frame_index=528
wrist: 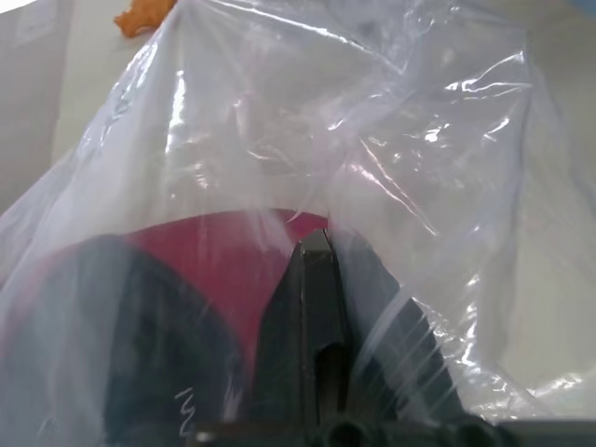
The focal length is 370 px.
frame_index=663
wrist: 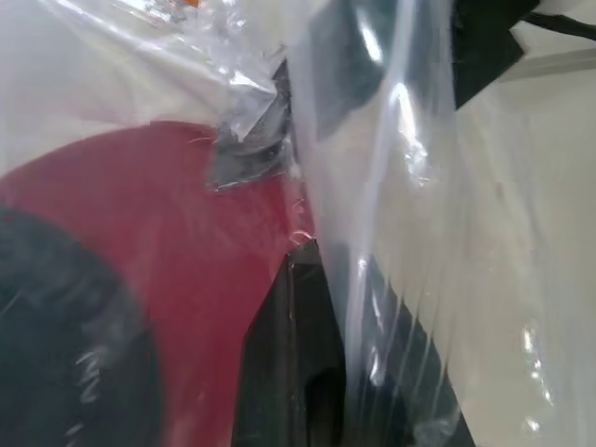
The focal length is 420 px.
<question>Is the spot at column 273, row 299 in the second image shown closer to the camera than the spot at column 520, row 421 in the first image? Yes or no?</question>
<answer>no</answer>
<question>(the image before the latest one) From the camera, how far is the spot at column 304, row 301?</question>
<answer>about 6.8 cm</answer>
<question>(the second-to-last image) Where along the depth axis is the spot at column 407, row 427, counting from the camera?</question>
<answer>about 5.0 cm</answer>
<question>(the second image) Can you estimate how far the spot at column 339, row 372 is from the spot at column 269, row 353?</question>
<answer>about 1.1 cm</answer>
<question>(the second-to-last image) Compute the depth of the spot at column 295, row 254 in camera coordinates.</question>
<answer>about 8.1 cm</answer>
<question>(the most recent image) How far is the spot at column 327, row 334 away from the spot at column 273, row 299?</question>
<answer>about 1.2 cm</answer>
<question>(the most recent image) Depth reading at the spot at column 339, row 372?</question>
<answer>about 6.4 cm</answer>
